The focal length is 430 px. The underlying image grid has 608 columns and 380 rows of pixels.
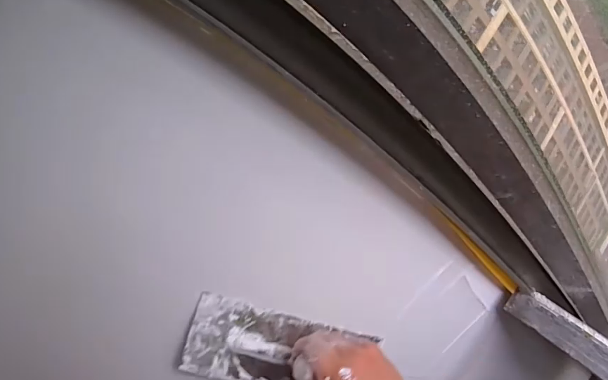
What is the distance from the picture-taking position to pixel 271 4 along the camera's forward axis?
0.303m

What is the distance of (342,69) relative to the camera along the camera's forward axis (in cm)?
33.7

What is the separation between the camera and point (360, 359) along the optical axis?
365 millimetres

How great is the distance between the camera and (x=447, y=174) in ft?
1.381

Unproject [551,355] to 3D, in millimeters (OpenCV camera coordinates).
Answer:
(558, 353, 803)

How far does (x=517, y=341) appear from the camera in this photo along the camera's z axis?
685 mm

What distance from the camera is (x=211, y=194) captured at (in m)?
0.356

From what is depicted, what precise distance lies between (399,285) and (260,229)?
0.199 m

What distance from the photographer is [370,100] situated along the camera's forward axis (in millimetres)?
352

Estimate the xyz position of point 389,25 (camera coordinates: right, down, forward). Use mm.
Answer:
(49, -101, 244)

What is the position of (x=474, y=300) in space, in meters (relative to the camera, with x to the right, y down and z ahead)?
(0.246, 0.154, 0.572)

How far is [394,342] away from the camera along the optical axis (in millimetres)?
517

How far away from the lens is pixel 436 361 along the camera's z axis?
22.56 inches
